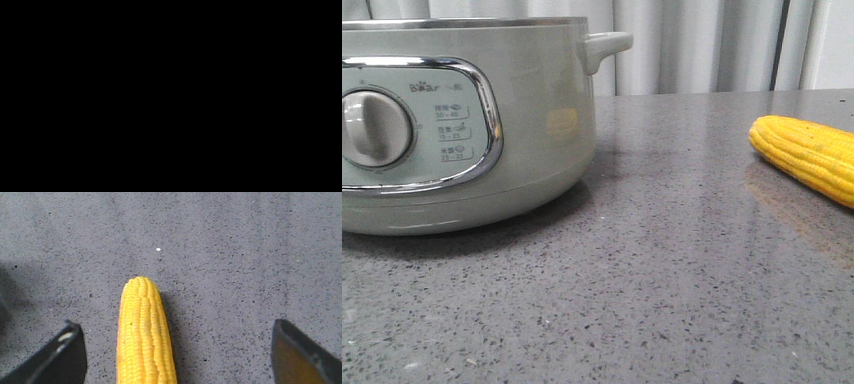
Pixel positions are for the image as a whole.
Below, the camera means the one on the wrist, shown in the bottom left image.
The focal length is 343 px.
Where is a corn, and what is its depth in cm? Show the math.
Location: (146, 360)
Edges: (116, 351), (172, 351)
Apparent size = 172 − 116 = 56 px
Actual size ≈ 4.9 cm
Distance from the camera = focal length × actual size / apparent size = 343 × 4.9 / 56 = 30.0 cm
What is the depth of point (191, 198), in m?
0.561
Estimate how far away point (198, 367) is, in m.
0.319
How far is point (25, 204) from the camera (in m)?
0.645
